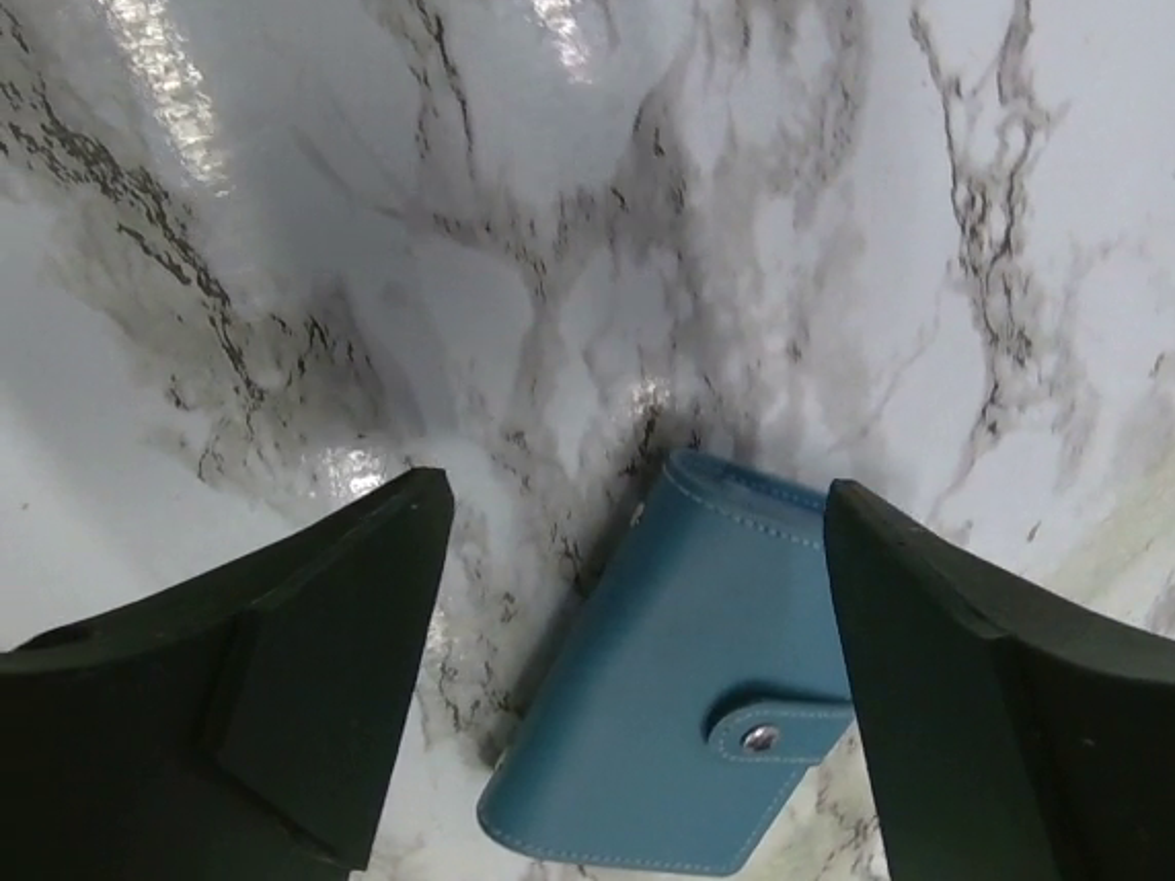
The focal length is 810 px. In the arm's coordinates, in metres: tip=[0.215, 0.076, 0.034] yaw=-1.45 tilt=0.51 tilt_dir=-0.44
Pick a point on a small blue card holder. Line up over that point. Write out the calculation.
Small blue card holder: pixel (695, 691)
Going straight down, the gripper lands at: (599, 437)
Gap right in the image ≈ 0.015 m
Gap up in the image ≈ -0.055 m
Image right, in the arm's axes = (cos(yaw), sin(yaw)) = (cos(-1.45), sin(-1.45)) = (0.121, -0.993)
Image up, in the arm's axes = (-sin(yaw), cos(yaw)) = (0.993, 0.121)
Move = gap right * image right + gap up * image up = 0.015 * (0.121, -0.993) + (-0.055) * (0.993, 0.121) = (-0.053, -0.022) m
Target = tip + move = (0.215, 0.076) + (-0.053, -0.022) = (0.162, 0.054) m
Length of the move = sqrt((-0.053)^2 + (-0.022)^2) = 0.057 m
Lined up before moving (within 0.02 m)? 0.057 >= 0.02, so no
